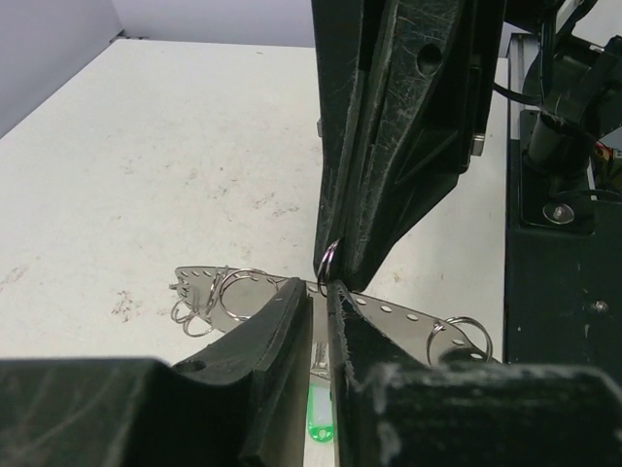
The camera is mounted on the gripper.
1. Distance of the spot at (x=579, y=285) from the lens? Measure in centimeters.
36.7 centimeters
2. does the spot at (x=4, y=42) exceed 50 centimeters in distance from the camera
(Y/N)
Y
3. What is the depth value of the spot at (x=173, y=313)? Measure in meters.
0.403 meters
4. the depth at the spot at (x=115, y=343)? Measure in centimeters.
39.1 centimeters
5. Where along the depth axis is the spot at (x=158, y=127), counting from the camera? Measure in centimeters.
60.7 centimeters
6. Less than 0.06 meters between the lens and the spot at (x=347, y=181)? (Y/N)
N
